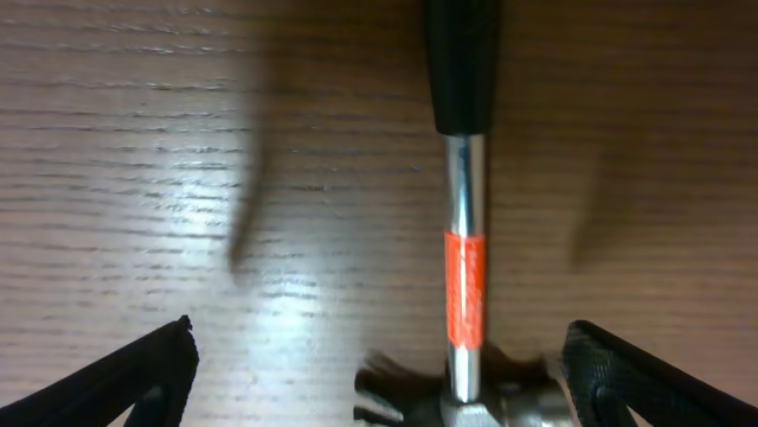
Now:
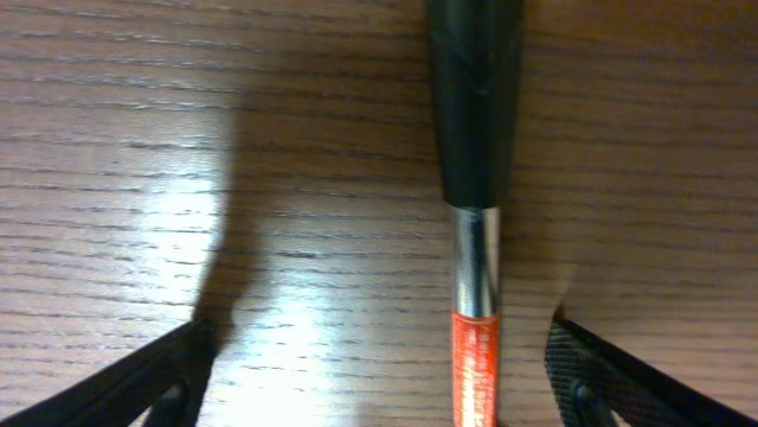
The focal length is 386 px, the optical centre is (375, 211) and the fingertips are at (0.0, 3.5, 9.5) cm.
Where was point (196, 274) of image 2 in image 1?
[217, 207]
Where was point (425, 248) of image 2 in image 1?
[422, 179]
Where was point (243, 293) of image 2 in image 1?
[259, 225]
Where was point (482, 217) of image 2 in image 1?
[469, 143]
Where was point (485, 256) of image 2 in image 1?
[472, 178]
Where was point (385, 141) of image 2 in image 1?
[385, 82]
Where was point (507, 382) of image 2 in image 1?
[495, 304]
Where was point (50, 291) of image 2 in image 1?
[87, 227]
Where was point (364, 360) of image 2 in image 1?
[367, 289]
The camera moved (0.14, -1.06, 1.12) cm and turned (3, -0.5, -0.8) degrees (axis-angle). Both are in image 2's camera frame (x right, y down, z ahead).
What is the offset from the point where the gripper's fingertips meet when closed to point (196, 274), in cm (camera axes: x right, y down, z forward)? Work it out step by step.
In image 1: (217, 207)
Lens distortion: small
Corrected for the turn = (217, 207) rotated by (-3, 0.5, 0.8) degrees = (221, 225)
Shift in y = 225 - 274 = -49 px
Pixels from centre = 225 - 211 = 14 px
Depth = (focal length · move down - pixels from centre · move ahead) / shift = (386 · (-1.06) - 14 · 1.12) / (-49) = (-409.16 - 15.68) / (-49) = -424.84 / (-49) = 8.7 cm
Right of the camera = (x - centre x) · depth / focal length = (196 - 375) · 8.7 / 386 = -4.0 cm
Down from the camera = (y - centre y) · depth / focal length = (274 - 211) · 8.7 / 386 = 1.4 cm
From the fingertips = (right, down, depth) - fingertips = (-4.0, 1.4, 8.7) - (0.0, 3.5, 9.5) = (-4.0, -2.1, -0.8) cm
Would the fingertips close on that exact spot? no
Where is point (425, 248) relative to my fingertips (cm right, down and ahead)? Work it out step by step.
In image 1: (422, 179)
Lens distortion: small
Corrected for the turn = (422, 179) rotated by (-3, 0.5, 0.8) degrees = (426, 200)
Shift in y = 200 - 248 = -48 px
Pixels from centre = 200 - 211 = -11 px
Depth = (focal length · move down - pixels from centre · move ahead) / shift = (386 · (-1.06) - (-11) · 1.12) / (-48) = (-409.16 - (-12.32)) / (-48) = -396.84 / (-48) = 8.3 cm
Right of the camera = (x - centre x) · depth / focal length = (425 - 375) · 8.3 / 386 = 1.1 cm
Down from the camera = (y - centre y) · depth / focal length = (248 - 211) · 8.3 / 386 = 0.8 cm
From the fingertips = (right, down, depth) - fingertips = (1.1, 0.8, 8.3) - (0.0, 3.5, 9.5) = (1.1, -2.7, -1.2) cm
Would the fingertips close on that exact spot? no
